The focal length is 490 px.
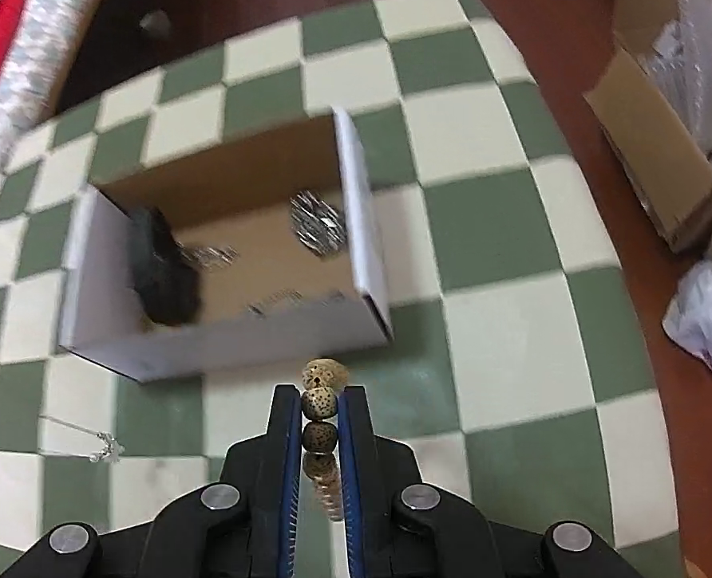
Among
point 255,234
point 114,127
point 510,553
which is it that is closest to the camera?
point 510,553

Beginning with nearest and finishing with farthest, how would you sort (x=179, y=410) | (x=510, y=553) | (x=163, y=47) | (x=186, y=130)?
1. (x=510, y=553)
2. (x=179, y=410)
3. (x=186, y=130)
4. (x=163, y=47)

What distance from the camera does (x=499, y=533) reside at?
0.074m

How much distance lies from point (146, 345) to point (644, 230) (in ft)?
2.504

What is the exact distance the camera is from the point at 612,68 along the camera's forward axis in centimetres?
65.5

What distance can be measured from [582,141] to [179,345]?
2.670 ft

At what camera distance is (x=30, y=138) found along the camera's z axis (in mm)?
472

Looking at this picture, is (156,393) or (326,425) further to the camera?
(156,393)

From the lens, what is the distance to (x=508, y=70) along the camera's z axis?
34.1 cm

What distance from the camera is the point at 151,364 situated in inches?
10.84

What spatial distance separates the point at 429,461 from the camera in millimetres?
249

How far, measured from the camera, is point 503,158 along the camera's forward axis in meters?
0.312

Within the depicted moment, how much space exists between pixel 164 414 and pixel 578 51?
3.417ft

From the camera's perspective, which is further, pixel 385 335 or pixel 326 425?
pixel 385 335

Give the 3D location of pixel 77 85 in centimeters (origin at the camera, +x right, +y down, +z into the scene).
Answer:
(-87.0, -64.4, 127.8)

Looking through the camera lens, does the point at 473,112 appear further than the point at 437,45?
No

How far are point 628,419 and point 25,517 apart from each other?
1.354ft

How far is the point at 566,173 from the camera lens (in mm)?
297

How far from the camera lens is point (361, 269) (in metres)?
0.221

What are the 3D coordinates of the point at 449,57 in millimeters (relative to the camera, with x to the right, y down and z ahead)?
(78, -184, 359)

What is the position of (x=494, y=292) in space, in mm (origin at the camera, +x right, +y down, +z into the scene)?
(80, 3, 278)

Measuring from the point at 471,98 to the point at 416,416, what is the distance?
22.9cm

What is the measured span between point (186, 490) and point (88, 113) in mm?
411
